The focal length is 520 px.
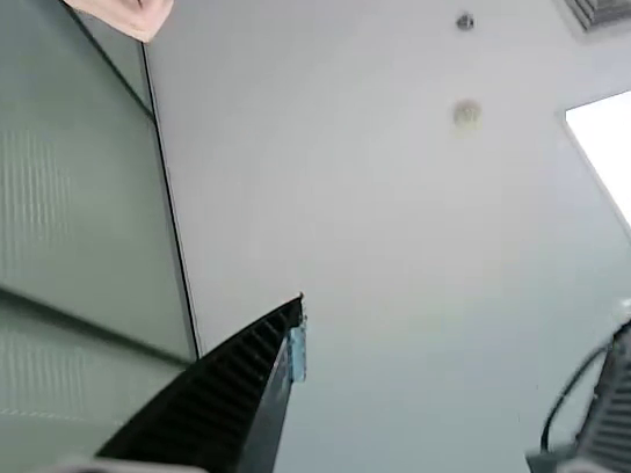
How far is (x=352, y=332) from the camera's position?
141.7 cm

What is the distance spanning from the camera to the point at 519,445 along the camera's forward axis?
1267 mm

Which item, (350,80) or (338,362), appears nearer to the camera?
(338,362)

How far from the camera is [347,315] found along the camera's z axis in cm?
143.2

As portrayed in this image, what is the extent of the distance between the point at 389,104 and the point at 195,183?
0.651m

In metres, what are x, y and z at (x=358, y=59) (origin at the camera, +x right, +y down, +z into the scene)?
(0.141, -0.573, 1.702)

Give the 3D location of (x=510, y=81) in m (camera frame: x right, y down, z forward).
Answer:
(0.598, -0.474, 1.594)

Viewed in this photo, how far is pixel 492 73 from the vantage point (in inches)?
63.50

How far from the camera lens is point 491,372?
133.0 cm

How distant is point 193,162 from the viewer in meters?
1.668

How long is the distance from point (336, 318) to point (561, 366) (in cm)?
59.0

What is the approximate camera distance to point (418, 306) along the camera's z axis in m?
1.410

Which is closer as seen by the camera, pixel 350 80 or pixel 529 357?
pixel 529 357

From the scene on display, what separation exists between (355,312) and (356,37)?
91.3 centimetres

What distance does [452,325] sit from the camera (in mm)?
1381

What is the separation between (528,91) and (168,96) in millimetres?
1147

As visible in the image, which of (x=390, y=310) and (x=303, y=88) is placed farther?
(x=303, y=88)

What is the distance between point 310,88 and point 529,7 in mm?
747

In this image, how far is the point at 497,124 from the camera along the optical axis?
1.555 metres

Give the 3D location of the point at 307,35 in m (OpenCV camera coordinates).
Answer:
(-0.025, -0.671, 1.760)

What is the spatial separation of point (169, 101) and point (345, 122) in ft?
1.944
